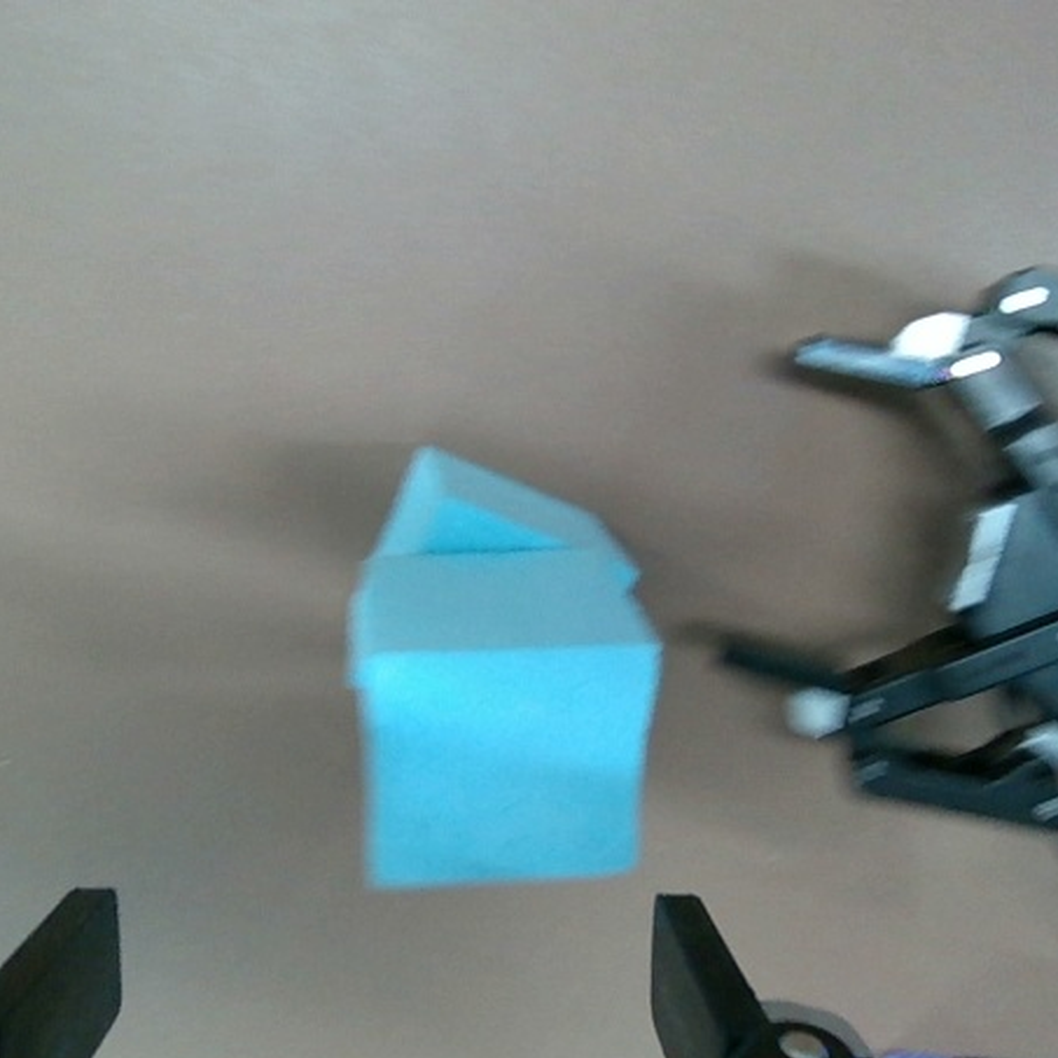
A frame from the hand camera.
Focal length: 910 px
Tell me if the block near <503, 666> would slide into a 5 centimeters opening without touching the sides.
No.
what is distance of the block near <503, 666> to the camera
Reply in plain English.
The distance between the lens and the block near <503, 666> is 19.1 centimeters.
